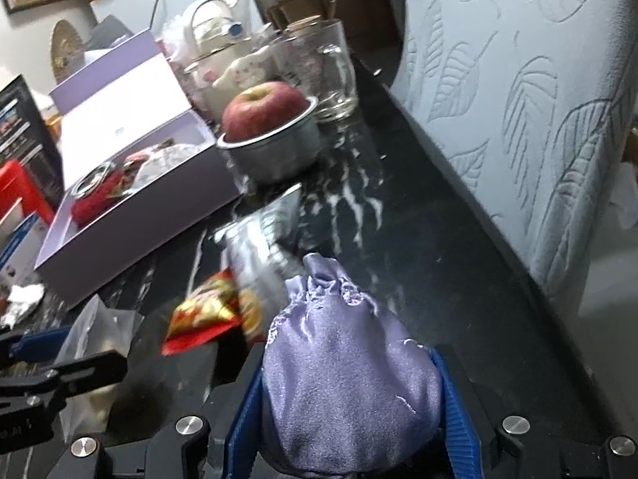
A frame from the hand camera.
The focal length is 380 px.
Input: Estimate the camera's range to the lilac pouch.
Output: 9.1 centimeters
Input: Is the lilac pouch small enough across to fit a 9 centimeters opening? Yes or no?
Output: Yes
